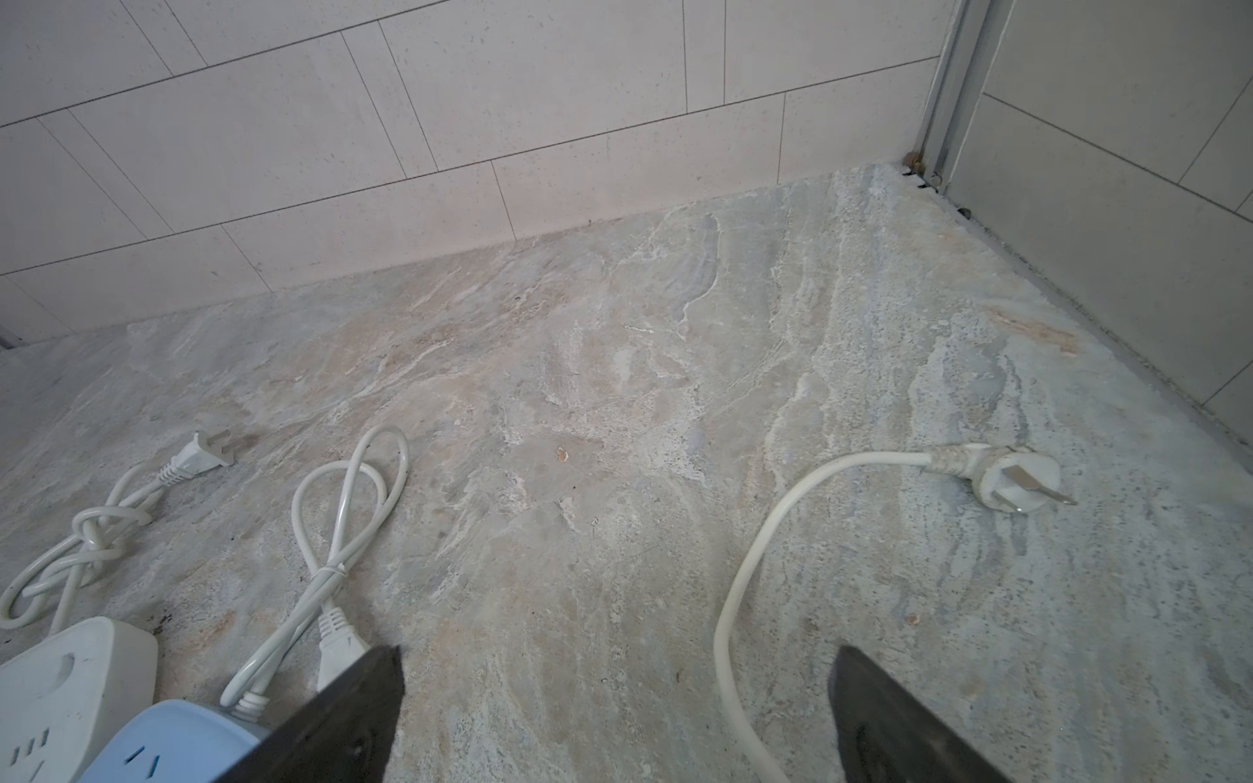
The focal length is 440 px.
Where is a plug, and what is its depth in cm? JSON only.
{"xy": [1015, 477], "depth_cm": 20.8}
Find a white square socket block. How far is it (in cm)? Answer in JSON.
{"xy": [98, 678], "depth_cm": 22.2}
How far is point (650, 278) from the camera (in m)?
0.403
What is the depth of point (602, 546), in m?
0.248
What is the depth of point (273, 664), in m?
0.218
